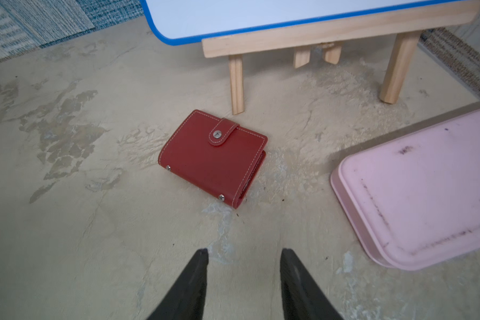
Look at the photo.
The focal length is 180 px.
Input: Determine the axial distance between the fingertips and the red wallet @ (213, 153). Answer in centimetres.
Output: 11.8cm
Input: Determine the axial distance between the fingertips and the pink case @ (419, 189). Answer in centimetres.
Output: 5.8cm
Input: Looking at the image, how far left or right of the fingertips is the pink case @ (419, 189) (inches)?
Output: 5.5in right
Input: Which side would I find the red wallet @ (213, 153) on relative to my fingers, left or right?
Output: Left
